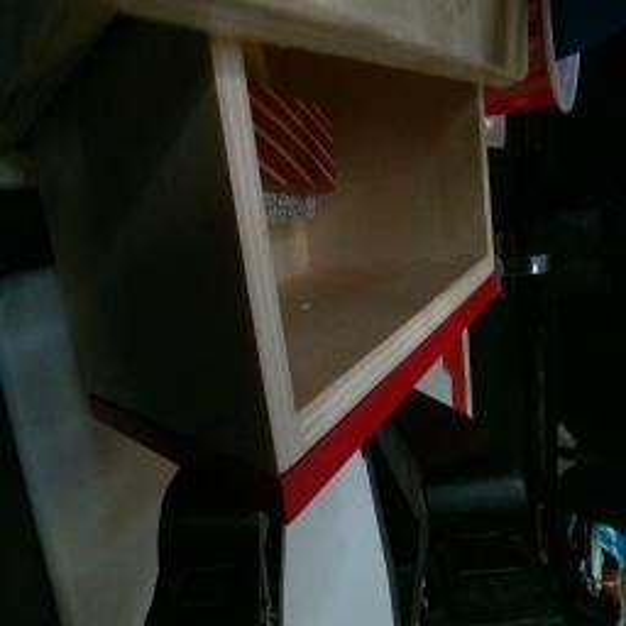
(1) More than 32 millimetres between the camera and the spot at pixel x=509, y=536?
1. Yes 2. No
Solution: 1
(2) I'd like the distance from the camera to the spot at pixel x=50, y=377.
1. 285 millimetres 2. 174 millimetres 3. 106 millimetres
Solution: 3
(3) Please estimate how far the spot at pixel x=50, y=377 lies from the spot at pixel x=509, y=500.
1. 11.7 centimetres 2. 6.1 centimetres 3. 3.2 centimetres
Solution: 1
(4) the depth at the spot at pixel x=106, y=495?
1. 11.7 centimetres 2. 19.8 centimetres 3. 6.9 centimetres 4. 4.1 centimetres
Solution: 1
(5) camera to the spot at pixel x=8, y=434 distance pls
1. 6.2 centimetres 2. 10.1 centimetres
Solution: 2
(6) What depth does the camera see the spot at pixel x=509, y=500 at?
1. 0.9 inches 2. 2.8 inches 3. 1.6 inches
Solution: 2
